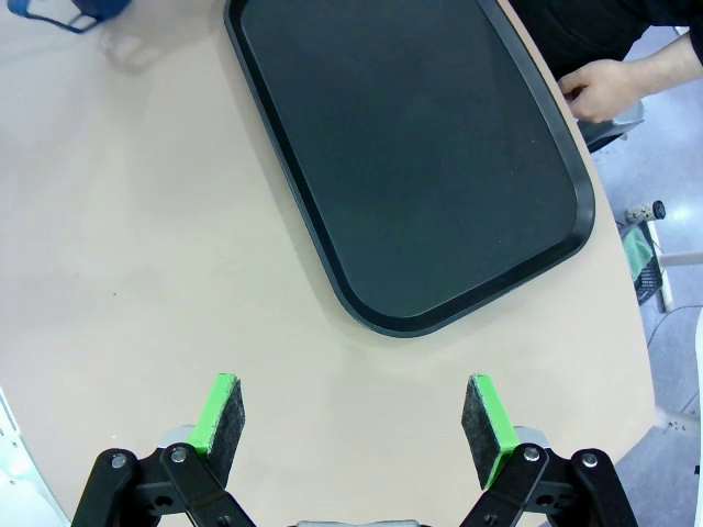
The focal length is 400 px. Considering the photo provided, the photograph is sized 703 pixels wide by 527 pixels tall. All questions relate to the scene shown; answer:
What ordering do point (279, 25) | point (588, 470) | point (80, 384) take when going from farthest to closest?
point (279, 25) → point (80, 384) → point (588, 470)

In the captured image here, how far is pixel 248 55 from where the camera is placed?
28.2 cm

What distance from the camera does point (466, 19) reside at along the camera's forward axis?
1.065 ft

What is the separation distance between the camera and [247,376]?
275mm

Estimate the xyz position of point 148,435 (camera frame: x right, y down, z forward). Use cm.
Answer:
(-15.6, 12.5, 25.8)

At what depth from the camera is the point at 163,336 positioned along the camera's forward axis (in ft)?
0.869

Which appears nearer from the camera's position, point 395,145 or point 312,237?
point 312,237

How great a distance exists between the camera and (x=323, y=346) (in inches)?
11.30

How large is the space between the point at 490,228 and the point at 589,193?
0.121 metres

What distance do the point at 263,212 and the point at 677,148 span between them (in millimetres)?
2294

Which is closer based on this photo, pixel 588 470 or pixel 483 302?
pixel 588 470

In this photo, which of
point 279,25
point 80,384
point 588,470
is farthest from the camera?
point 279,25

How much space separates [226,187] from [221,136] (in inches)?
1.63

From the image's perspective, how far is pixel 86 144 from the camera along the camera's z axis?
0.846 feet

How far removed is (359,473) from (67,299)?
0.881 ft

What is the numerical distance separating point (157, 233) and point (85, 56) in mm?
191

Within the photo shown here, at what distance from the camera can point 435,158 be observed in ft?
1.013

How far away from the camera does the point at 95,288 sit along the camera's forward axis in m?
0.256

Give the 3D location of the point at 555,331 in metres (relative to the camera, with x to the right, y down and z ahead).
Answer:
(0.185, 0.053, 0.327)

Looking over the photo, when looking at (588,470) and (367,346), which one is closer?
(588,470)

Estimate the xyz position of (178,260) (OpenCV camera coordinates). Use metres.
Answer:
(-0.127, -0.009, 0.270)

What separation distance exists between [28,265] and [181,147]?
163 millimetres

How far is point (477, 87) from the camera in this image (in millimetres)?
321
